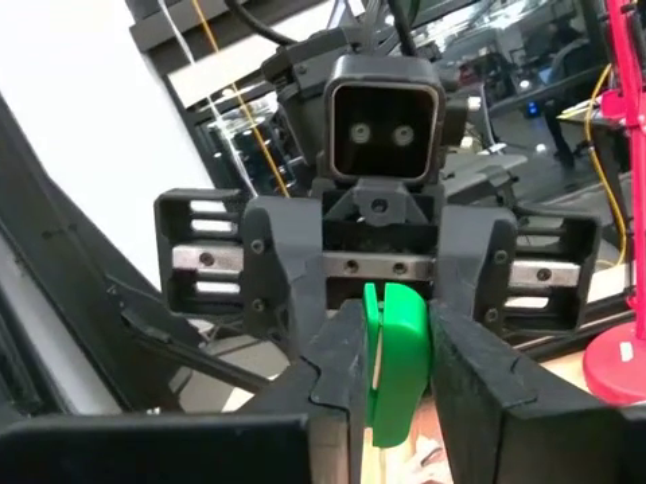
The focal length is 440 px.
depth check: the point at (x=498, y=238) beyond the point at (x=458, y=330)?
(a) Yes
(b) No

a

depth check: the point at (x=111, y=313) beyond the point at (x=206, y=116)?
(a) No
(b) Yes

a

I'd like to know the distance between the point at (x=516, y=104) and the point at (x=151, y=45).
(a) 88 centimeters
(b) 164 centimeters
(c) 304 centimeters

c

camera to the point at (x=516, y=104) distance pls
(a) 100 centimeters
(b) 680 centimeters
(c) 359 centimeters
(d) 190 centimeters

c

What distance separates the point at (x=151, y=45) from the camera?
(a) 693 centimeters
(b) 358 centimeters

b

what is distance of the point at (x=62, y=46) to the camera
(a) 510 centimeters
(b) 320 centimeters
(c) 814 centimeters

b

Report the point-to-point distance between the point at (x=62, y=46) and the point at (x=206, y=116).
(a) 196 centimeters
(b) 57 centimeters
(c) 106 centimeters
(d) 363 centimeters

c

